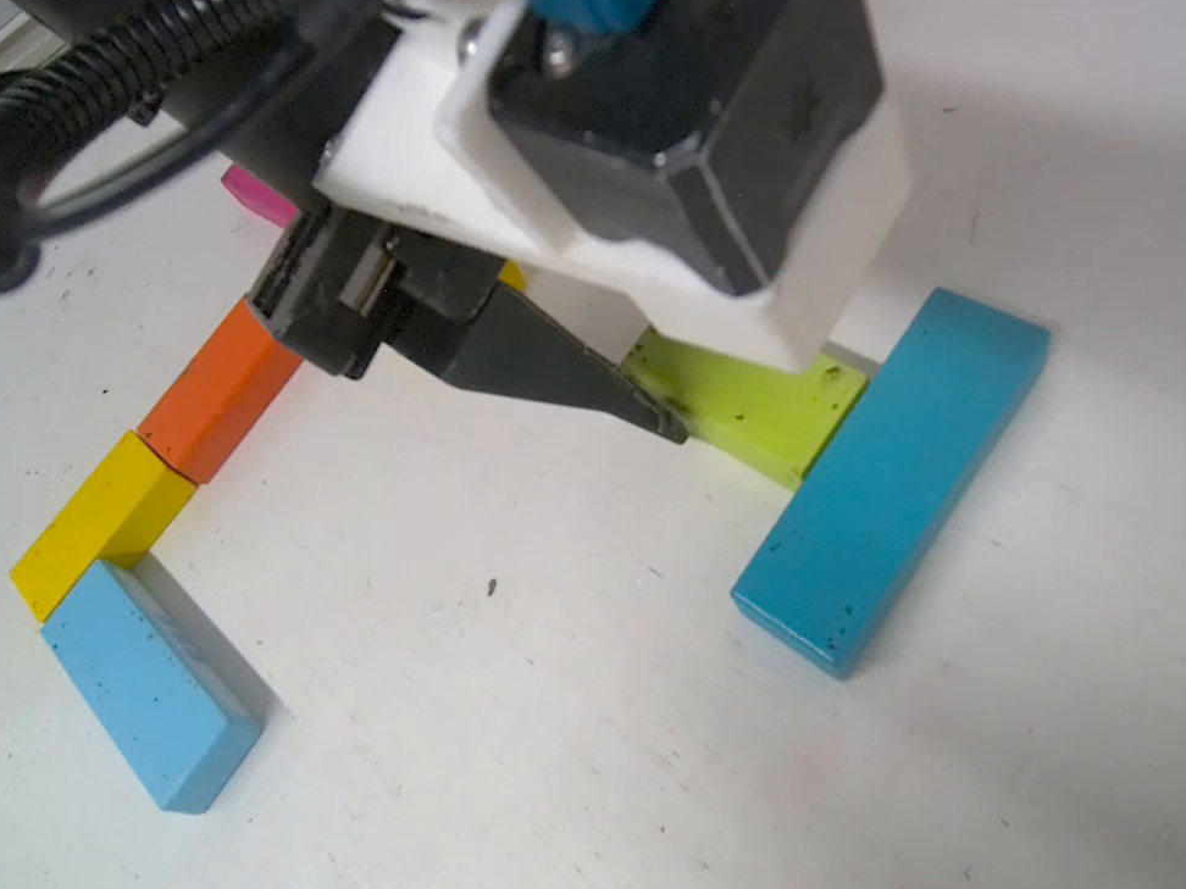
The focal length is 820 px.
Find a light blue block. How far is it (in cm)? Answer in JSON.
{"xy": [824, 579], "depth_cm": 18.5}
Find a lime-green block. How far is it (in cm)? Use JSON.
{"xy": [766, 416], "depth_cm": 20.7}
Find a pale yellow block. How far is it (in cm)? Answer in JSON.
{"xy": [132, 498], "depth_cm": 27.3}
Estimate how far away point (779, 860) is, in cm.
17.9
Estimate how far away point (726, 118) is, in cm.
7.9
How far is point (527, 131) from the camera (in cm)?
8.9
